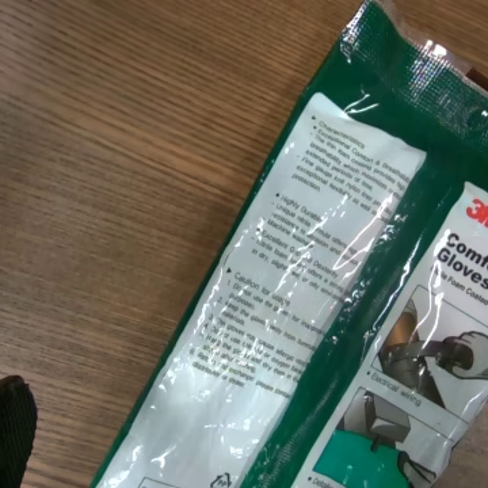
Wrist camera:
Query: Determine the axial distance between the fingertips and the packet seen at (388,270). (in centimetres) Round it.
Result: 8 centimetres
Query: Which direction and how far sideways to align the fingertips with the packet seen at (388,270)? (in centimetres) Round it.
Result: right by 5 centimetres
